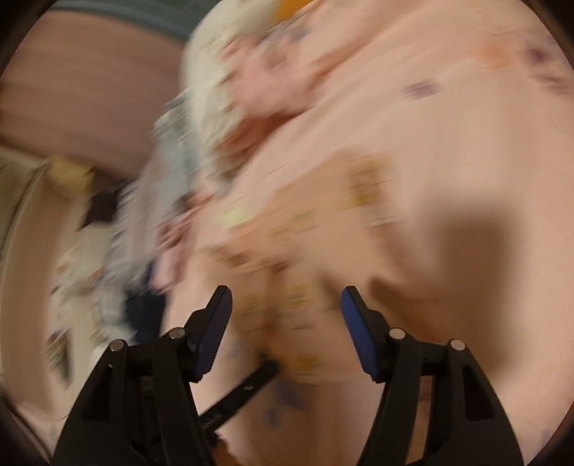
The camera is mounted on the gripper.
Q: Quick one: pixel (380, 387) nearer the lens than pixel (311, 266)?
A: Yes.
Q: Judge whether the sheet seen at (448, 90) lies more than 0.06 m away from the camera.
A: Yes.
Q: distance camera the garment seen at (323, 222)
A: 0.238 m.
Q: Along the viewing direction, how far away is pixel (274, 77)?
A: 0.251 m.
